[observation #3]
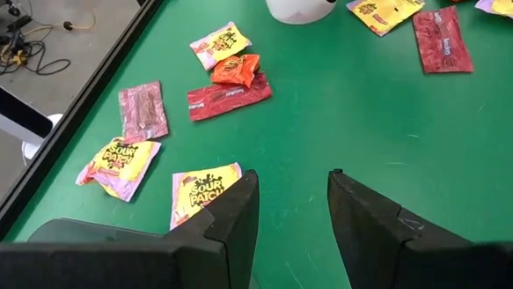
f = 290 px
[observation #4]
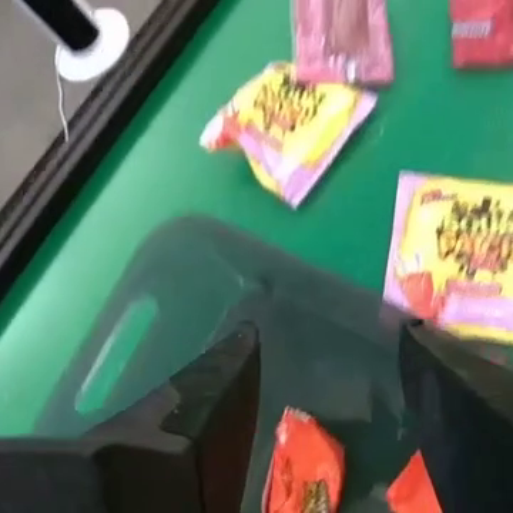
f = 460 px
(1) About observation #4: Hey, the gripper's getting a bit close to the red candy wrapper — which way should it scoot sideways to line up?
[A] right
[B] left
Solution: [A] right
